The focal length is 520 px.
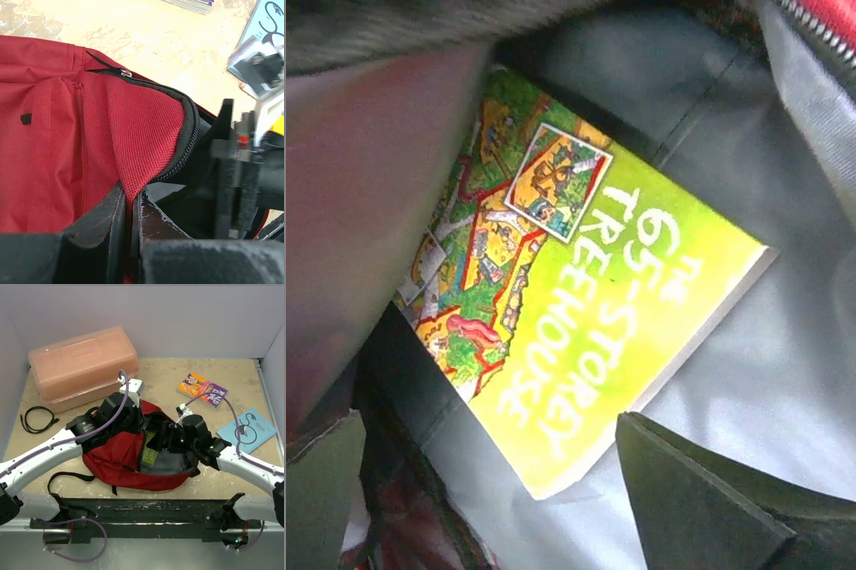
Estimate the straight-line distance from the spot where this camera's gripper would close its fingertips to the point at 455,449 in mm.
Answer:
141

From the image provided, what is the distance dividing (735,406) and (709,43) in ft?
0.456

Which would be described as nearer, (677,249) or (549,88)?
(677,249)

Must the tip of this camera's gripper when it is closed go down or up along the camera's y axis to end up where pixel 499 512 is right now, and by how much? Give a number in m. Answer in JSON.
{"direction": "down", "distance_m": 0.077}

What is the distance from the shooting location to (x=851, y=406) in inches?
7.55

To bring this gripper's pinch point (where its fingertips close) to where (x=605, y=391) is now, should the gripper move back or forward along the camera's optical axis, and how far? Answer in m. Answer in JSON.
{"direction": "forward", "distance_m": 0.062}

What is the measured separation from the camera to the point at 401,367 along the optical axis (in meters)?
0.290

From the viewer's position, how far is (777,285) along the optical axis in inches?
7.76

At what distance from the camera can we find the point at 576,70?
226mm

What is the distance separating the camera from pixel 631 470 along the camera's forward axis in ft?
0.438

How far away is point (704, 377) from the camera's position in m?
0.208

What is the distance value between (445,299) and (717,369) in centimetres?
12.3

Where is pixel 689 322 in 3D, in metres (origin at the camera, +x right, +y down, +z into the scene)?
(0.041, 0.013, 0.191)

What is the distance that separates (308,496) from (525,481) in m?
0.130

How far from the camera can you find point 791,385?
0.198 metres

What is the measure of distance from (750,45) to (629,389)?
0.441 ft

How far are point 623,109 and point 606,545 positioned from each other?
0.187 m

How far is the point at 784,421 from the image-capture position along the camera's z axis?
199 mm

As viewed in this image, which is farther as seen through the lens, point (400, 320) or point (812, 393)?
point (400, 320)

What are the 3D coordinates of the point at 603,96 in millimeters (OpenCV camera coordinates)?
(13, -79, 222)

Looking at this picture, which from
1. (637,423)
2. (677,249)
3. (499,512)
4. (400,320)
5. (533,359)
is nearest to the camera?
(637,423)

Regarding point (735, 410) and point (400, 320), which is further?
point (400, 320)

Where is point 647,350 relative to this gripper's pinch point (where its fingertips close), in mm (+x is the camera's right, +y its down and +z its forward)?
(51, -13, 55)

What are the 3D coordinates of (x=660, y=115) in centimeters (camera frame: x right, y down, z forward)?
(3.5, -6.8, 21.3)

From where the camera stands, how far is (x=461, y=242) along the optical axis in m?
0.237

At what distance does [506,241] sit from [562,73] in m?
0.078

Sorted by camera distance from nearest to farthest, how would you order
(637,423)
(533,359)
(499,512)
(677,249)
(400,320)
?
(637,423) < (677,249) < (533,359) < (499,512) < (400,320)
